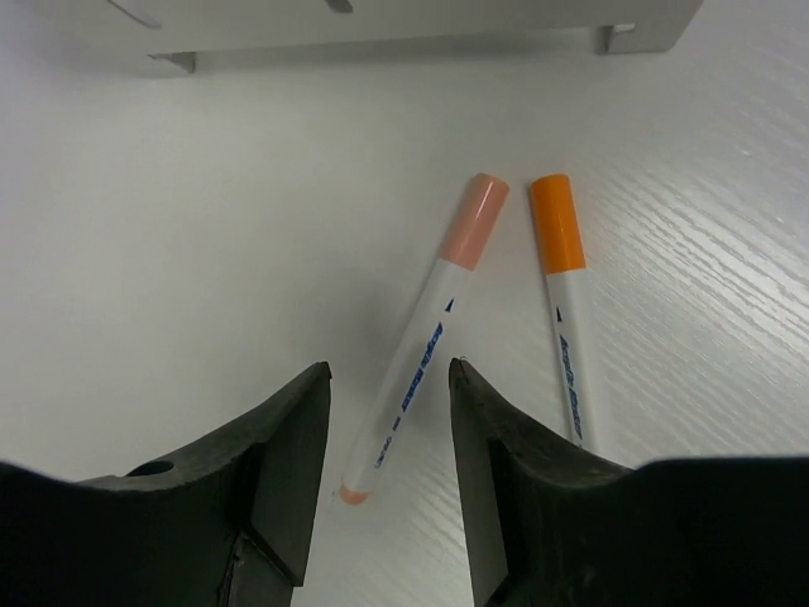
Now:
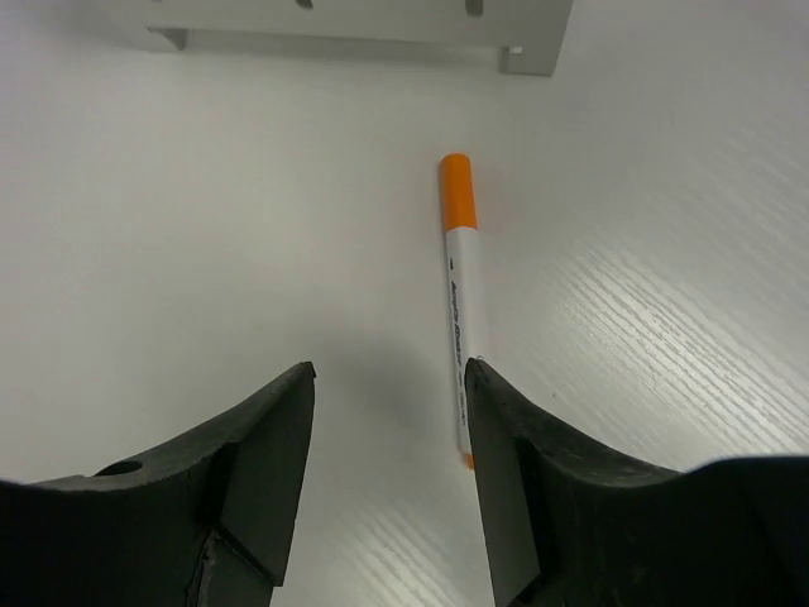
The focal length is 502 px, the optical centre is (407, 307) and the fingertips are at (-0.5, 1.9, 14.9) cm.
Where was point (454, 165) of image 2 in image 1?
[551, 190]
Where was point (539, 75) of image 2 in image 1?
[650, 52]
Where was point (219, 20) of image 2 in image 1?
[234, 39]
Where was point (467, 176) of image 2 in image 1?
[568, 203]
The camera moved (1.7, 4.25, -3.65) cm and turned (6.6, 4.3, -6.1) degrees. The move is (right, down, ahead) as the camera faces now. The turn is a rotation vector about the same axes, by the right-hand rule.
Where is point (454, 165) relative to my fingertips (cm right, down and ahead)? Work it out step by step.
Same point in image 1: (551, 190)
Lens distortion: small
Without the rotation = (551, 190) rotated by (-6.6, -4.3, 6.1) degrees = (517, 264)
Shift in y = 264 - 165 = 99 px
Pixels from centre = 264 - 307 = -43 px
Depth = (focal length * move down - pixels from centre * move ahead) / shift = (502 * 4.25 - (-43) * (-3.65)) / 99 = (2133.5 - 156.95) / 99 = 1976.55 / 99 = 20.0 cm
Right of the camera = (x - centre x) * depth / focal length = (454 - 407) * 20.0 / 502 = 1.9 cm
Down from the camera = (y - centre y) * depth / focal length = (165 - 307) * 20.0 / 502 = -5.7 cm
Offset = (right, down, depth) - fingertips = (1.9, -5.7, 20.0) - (-0.5, 1.9, 14.9) = (2.4, -7.6, 5.1) cm
Between the fingers? no
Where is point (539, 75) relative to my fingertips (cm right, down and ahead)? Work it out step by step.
Same point in image 1: (650, 52)
Lens distortion: small
Without the rotation = (650, 52) rotated by (-6.6, -4.3, 6.1) degrees = (616, 151)
Shift in x = 616 - 539 = 77 px
Pixels from centre = 616 - 407 = 209 px
Depth = (focal length * move right - pixels from centre * move ahead) / shift = (502 * 1.7 - 209 * (-3.65)) / 77 = (853.4 - (-762.85)) / 77 = 1616.25 / 77 = 21.0 cm
Right of the camera = (x - centre x) * depth / focal length = (539 - 407) * 21.0 / 502 = 5.5 cm
Down from the camera = (y - centre y) * depth / focal length = (75 - 307) * 21.0 / 502 = -9.7 cm
Offset = (right, down, depth) - fingertips = (5.5, -9.7, 21.0) - (-0.5, 1.9, 14.9) = (6.0, -11.6, 6.1) cm
Between the fingers? no
